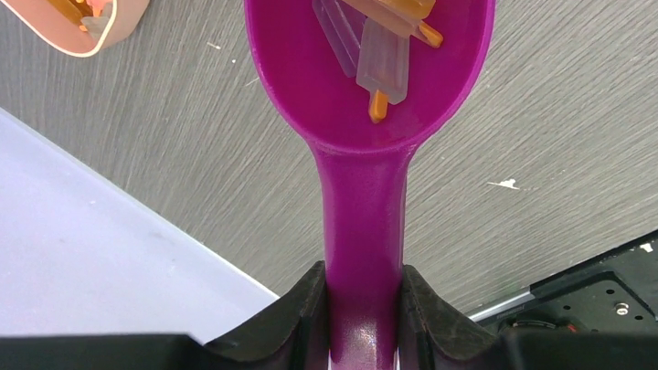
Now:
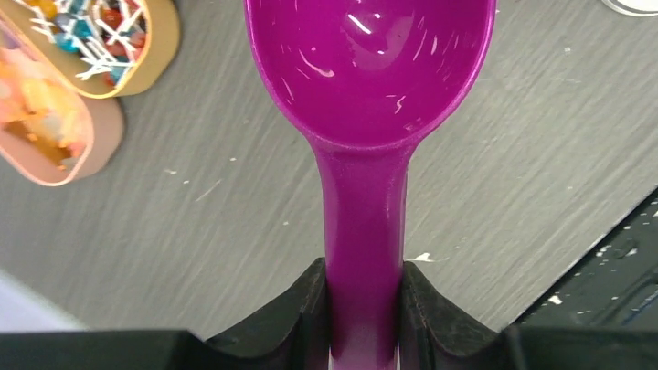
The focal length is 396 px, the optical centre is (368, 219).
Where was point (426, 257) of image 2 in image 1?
[511, 183]
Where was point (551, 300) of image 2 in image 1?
[642, 246]
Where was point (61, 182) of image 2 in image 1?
[88, 53]
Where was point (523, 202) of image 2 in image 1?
[654, 141]
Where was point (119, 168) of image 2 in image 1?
[151, 33]
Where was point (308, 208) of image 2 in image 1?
hidden
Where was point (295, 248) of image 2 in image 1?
hidden
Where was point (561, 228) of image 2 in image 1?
out of view
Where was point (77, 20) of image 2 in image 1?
out of view
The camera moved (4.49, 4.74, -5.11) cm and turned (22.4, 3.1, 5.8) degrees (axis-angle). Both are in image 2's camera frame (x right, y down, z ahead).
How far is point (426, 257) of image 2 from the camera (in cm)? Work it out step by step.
Same point in image 1: (511, 183)
Lens distortion: small
Corrected for the turn = (511, 183) rotated by (-22.4, -3.1, -5.8) degrees = (495, 327)
Disparity in y = 327 - 257 = 70 px
Pixels from centre = 327 - 219 = 108 px
Depth = (focal length × move down - pixels from centre × move ahead) / disparity = (396 × 4.74 - 108 × (-5.11)) / 70 = (1877.04 - (-551.88)) / 70 = 2428.92 / 70 = 34.7 cm
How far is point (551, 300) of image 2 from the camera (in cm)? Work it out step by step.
Same point in image 1: (642, 246)
Lens distortion: small
Corrected for the turn = (642, 246) rotated by (-22.4, -3.1, -5.8) degrees = (645, 380)
Disparity in x = 645 - 551 = 94 px
Pixels from centre = 645 - 368 = 277 px
Depth = (focal length × move right - pixels from centre × move ahead) / disparity = (396 × 4.49 - 277 × (-5.11)) / 94 = (1778.04 - (-1415.47)) / 94 = 3193.51 / 94 = 34.0 cm
